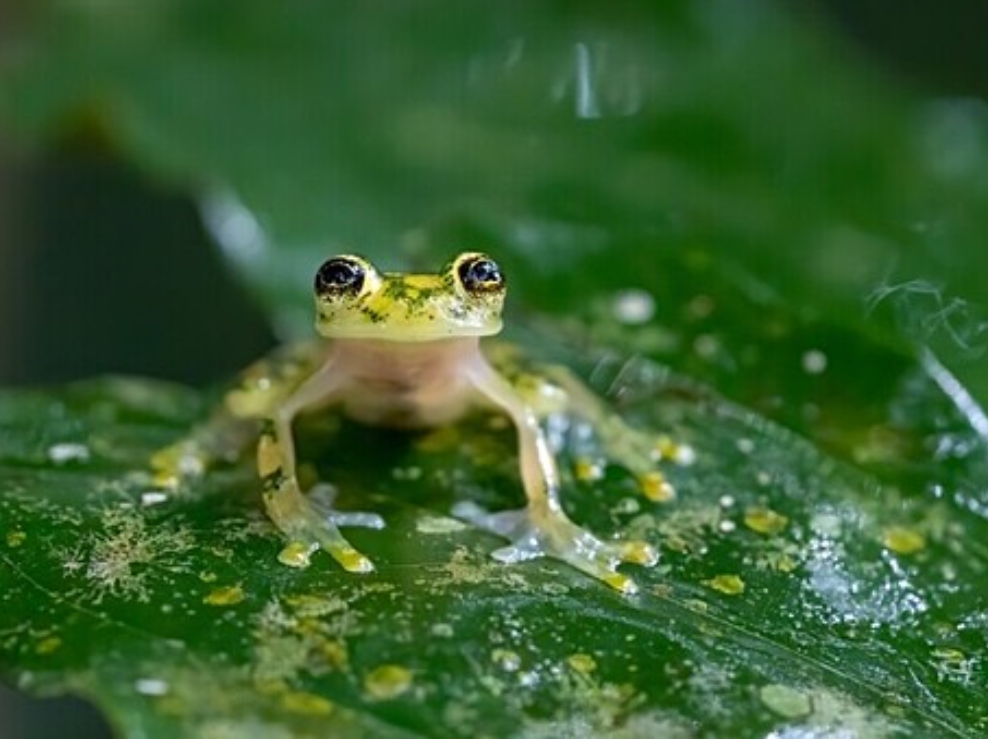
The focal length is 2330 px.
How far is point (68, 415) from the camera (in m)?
0.10
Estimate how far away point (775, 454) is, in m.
0.10
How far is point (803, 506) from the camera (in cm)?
9.2
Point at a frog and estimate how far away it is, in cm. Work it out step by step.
Pixel: (417, 386)
Edge pixels: (243, 378), (661, 456)
Span in the image = sqrt((661 - 243)^2 + (456 - 378)^2) = 425 px
Real span: about 1.8 cm
Distance from the camera = focal length * real span / span in the image = 2330 * 1.8 / 425 = 9.9 cm
